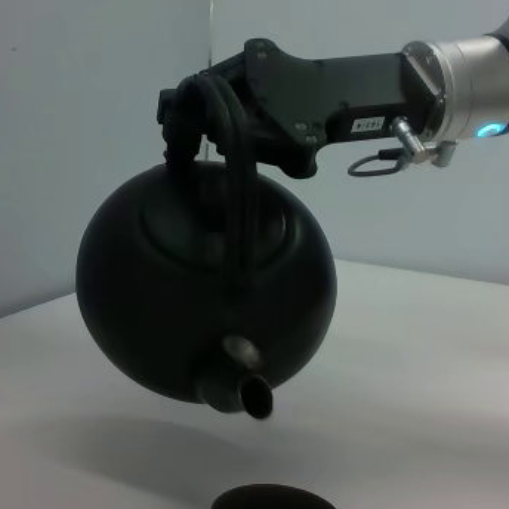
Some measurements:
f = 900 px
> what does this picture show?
A robot arm is holding a black teapot by its handle above a white table, with a dark round object partly visible at the bottom edge.
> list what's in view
robot arm with gripper, black teapot, dark round object, white table
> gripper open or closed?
closed on a handle
